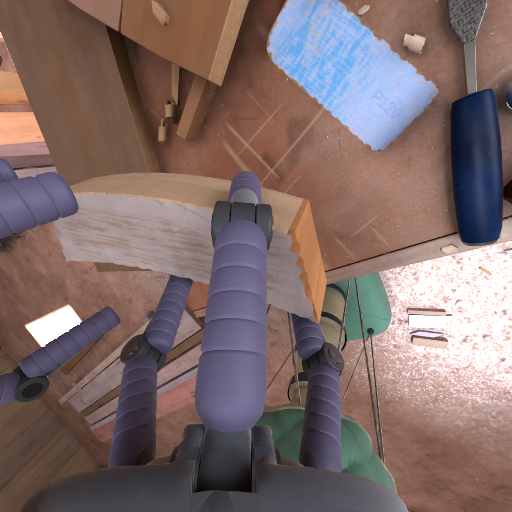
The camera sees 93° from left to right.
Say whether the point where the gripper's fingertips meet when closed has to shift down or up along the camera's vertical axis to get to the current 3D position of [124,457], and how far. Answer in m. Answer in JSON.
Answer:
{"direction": "down", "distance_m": 0.057}

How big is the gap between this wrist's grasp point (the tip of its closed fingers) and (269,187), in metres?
0.161

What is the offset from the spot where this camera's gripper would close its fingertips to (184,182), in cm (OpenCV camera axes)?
(-3.0, -4.4, -0.3)

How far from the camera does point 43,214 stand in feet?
0.234

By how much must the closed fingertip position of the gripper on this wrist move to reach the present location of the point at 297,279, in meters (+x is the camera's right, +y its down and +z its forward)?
(0.027, 0.006, -0.022)

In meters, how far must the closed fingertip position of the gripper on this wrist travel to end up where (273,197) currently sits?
0.040

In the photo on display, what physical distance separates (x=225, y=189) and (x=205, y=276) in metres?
0.047

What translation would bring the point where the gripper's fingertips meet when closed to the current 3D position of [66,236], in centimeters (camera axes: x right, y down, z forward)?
(-11.4, -1.7, 2.3)

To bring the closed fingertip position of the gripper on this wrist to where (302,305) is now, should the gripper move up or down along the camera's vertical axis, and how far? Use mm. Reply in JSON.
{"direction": "down", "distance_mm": 20}

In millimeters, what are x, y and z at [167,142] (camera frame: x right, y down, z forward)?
(-106, -136, 290)

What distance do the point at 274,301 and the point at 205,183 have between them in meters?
0.072

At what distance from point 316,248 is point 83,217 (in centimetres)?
13.3

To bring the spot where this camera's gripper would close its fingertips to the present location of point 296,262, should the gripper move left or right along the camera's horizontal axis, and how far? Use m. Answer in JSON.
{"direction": "right", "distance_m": 0.026}

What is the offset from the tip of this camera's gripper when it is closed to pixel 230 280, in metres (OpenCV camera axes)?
(0.003, 0.001, -0.080)

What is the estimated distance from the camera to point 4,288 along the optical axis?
96.16 inches

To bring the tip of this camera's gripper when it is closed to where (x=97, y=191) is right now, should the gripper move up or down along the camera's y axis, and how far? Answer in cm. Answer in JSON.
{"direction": "up", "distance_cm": 3.8}

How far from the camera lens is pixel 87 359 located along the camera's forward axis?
7.966 ft

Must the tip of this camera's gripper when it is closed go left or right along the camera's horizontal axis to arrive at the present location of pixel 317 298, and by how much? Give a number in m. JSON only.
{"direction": "right", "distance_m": 0.040}

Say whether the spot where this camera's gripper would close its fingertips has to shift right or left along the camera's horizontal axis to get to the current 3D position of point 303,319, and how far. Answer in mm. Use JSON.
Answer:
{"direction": "right", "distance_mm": 33}

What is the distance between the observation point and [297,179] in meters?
0.256
